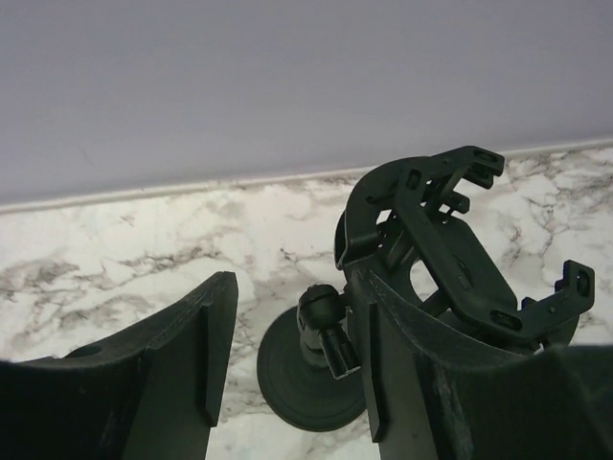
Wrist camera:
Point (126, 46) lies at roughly 26 centimetres from the camera.
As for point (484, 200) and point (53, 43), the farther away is point (484, 200).
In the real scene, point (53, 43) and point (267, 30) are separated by 15 centimetres, point to point.
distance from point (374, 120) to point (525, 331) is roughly 27 centimetres
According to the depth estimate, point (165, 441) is 7 centimetres from the camera.
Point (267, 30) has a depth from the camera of 27 centimetres.
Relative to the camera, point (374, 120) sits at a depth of 37 centimetres.
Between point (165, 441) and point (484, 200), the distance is 41 centimetres.
